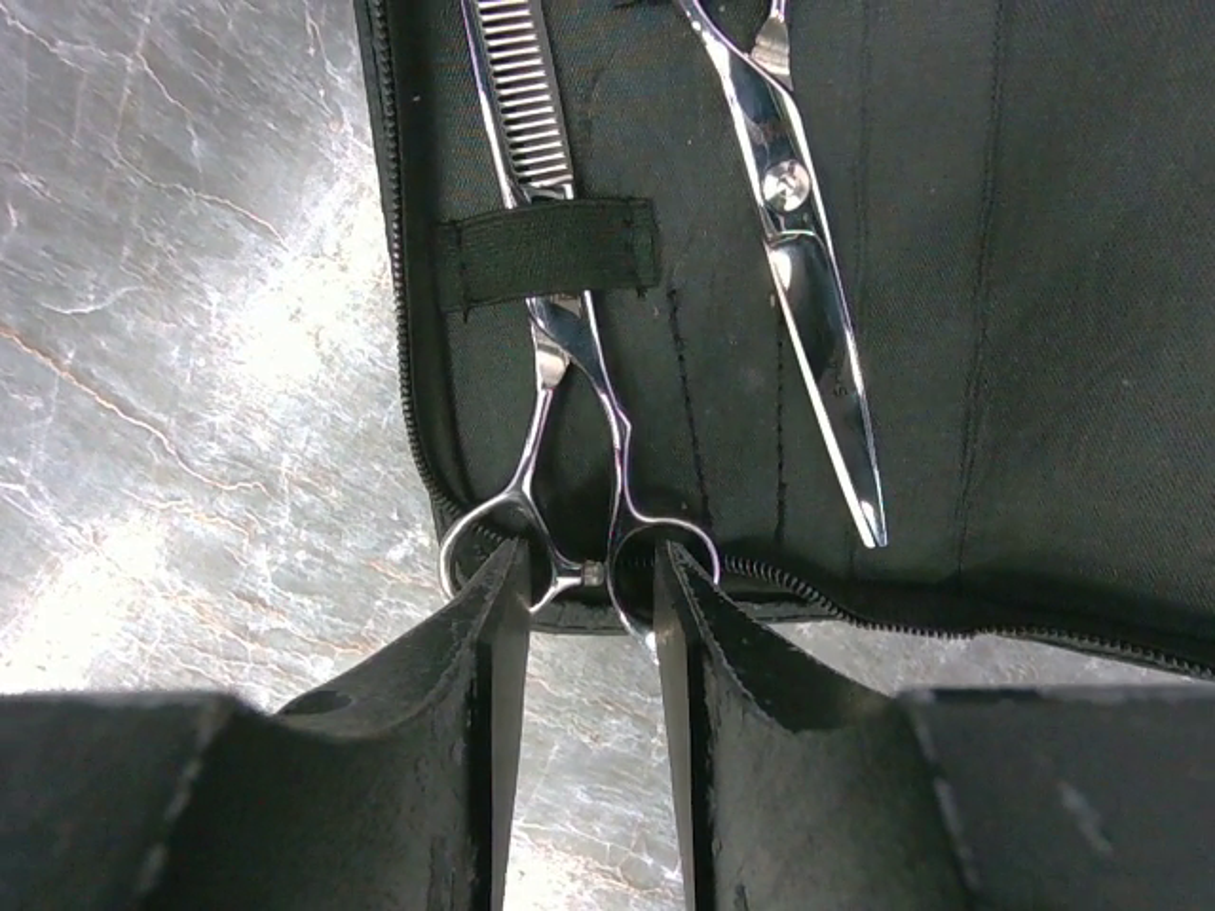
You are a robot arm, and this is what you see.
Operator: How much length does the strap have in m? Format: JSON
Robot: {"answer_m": 0.041}
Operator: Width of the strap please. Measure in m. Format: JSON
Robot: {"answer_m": 0.016}
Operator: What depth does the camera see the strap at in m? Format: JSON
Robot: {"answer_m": 0.137}
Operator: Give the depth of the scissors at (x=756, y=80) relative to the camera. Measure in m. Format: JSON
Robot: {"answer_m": 0.131}
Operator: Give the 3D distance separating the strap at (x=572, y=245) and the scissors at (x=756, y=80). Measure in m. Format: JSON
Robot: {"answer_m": 0.044}
